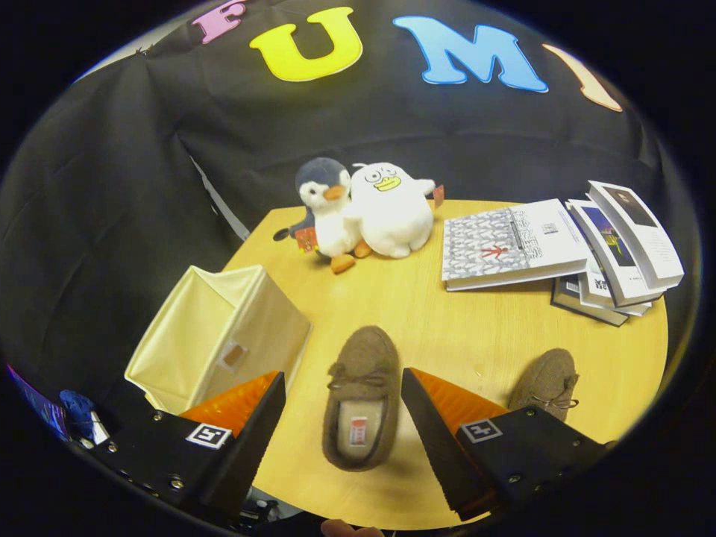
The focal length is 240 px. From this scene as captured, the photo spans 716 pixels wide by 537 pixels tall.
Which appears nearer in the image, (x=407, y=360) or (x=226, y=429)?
(x=226, y=429)

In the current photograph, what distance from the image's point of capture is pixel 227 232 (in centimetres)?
97.5

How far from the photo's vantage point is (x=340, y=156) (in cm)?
63.8

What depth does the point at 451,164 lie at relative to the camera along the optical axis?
1.864ft

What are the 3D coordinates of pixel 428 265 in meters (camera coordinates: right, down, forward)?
(0.132, -0.006, 0.447)

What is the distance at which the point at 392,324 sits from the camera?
14.87 inches

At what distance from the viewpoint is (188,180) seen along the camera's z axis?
75.0cm

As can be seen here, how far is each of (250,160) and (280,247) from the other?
0.411m

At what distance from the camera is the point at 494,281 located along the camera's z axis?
1.106 feet

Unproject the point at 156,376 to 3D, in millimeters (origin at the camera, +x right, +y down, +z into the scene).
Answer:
(-320, 196, 255)

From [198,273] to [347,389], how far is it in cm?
32.2

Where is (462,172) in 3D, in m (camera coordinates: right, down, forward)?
(0.287, -0.299, 0.575)

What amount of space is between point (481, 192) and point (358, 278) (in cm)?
45.6

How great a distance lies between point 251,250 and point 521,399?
71.9cm

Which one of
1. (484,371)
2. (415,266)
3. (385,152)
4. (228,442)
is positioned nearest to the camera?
(228,442)

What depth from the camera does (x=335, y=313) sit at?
1.382ft

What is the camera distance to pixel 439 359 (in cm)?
31.3

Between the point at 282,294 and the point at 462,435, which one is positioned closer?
the point at 462,435

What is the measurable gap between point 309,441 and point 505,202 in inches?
27.93

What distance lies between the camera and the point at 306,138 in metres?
0.613

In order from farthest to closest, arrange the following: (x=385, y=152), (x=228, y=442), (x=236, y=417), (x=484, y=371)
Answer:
1. (x=385, y=152)
2. (x=484, y=371)
3. (x=236, y=417)
4. (x=228, y=442)

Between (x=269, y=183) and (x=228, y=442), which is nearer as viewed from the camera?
(x=228, y=442)

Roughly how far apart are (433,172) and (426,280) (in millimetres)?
384
